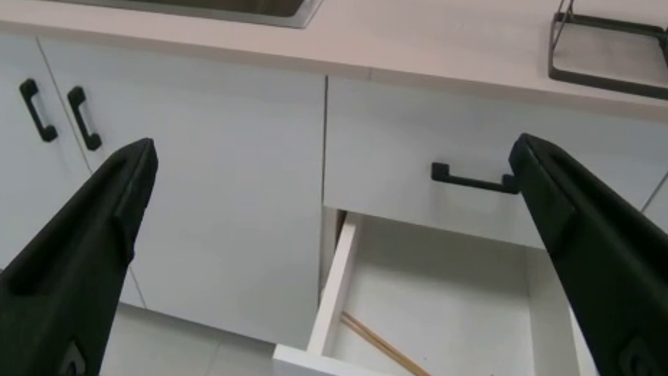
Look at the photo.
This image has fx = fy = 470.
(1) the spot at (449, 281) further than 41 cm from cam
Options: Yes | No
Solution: Yes
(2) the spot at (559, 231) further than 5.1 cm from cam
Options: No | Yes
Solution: Yes
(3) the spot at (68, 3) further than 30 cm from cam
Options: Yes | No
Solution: Yes
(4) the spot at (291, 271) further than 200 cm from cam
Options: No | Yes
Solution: No
